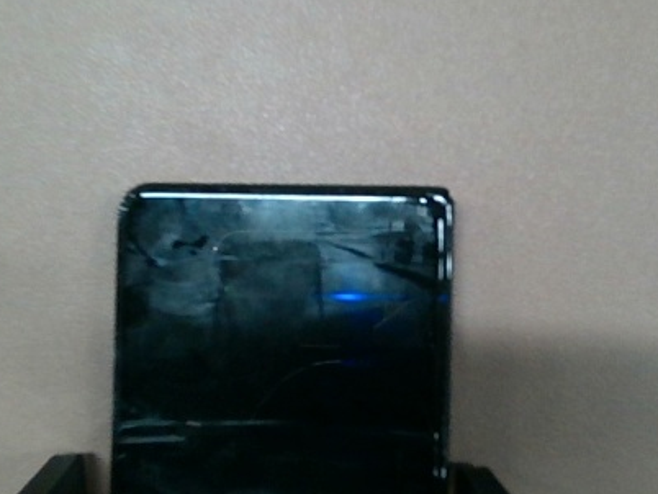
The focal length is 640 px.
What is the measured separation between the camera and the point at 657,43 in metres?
0.140

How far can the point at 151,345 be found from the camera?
0.445 feet

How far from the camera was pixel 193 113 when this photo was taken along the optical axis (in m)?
0.146

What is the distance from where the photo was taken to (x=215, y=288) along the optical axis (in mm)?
135

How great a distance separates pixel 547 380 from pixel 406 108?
6.8 centimetres

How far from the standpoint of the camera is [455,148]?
0.142 meters

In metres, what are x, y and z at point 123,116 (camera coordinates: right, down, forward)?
(-0.048, -0.030, 0.147)

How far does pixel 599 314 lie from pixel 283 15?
0.098 meters

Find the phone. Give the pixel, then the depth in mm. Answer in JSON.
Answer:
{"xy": [282, 390], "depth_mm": 134}

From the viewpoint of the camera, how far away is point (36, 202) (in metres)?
0.148

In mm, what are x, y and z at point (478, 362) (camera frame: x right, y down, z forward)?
(33, 26, 142)

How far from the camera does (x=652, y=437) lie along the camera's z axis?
0.458 feet

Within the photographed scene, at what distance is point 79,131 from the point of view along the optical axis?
0.147m

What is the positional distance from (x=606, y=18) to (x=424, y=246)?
6.6cm
